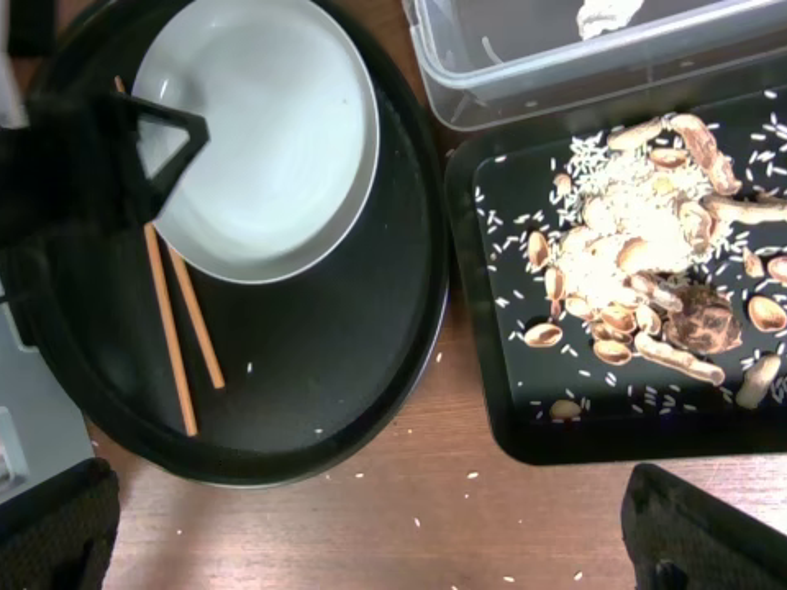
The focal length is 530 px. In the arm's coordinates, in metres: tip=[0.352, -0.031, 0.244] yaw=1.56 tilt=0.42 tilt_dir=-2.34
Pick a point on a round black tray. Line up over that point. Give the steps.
Round black tray: pixel (323, 336)
Spot straight below the gripper: (495, 296)
Gap right in the picture ≈ -0.116 m
Gap up in the picture ≈ -0.034 m
Picture right, in the arm's axes = (cos(yaw), sin(yaw)) = (cos(1.56), sin(1.56)) = (0.011, 1.000)
Picture up, in the arm's axes = (-sin(yaw), cos(yaw)) = (-1.000, 0.011)
Move = gap right × picture right + gap up × picture up = -0.116 × (0.011, 1.000) + (-0.034) × (-1.000, 0.011) = (0.033, -0.116) m
New position = tip + move = (0.352, -0.031) + (0.033, -0.116) = (0.385, -0.147) m
Length of the move = √(0.033² + (-0.116)²) = 0.121 m
Lined up before the move (within 0.02 m)? 0.121 ≥ 0.02, so no
